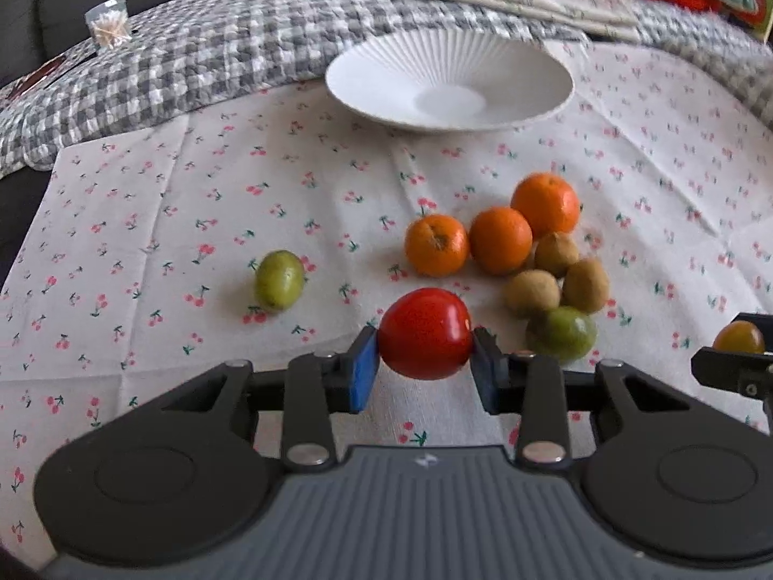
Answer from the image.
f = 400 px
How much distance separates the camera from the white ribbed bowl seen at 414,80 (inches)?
14.3 in
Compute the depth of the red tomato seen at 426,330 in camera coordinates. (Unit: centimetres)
12.9 cm
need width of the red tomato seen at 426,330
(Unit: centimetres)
3.2 cm
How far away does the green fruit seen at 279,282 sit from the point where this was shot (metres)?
0.199 m
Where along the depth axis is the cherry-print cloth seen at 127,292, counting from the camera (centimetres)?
21.2 cm
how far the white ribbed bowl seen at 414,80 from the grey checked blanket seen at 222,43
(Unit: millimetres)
221 mm
